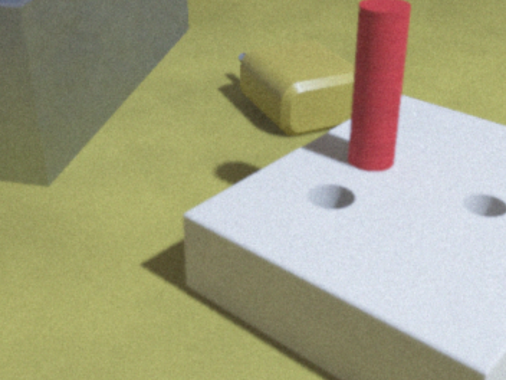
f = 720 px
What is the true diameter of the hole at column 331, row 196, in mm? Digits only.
13
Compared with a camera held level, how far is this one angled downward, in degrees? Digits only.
31
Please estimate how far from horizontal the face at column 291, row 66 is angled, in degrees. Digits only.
1
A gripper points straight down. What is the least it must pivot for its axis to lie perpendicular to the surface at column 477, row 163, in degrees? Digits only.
0
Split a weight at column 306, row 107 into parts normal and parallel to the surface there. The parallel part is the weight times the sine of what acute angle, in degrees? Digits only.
90
